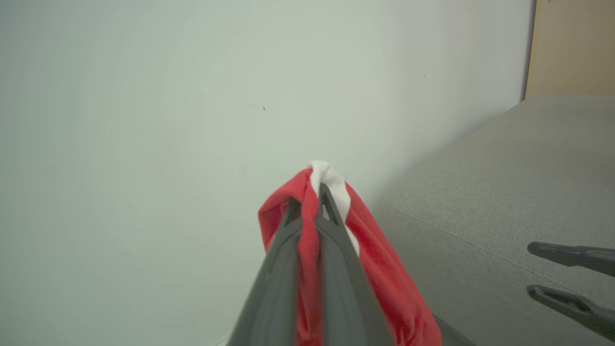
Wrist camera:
Give me the range from the camera to point (429, 37). I need it in cm. Round it. Answer in JSON. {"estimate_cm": 71}
Estimate the camera's range to point (177, 30). I need it in cm. Round it. Answer in JSON. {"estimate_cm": 37}
what is distance of point (397, 159) to the camera
I need it in cm. Round it. Answer in JSON. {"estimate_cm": 79}
I want to know how far point (523, 167) is from point (397, 159). I need it in cm. Round it. Answer in JSON. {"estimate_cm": 34}
Please give distance of point (121, 334) from point (177, 30). I need it in cm. Round it. Answer in JSON. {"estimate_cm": 60}
Distance from camera: which is greater, point (523, 167) or point (76, 318)? Answer in JSON. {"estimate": "point (523, 167)"}
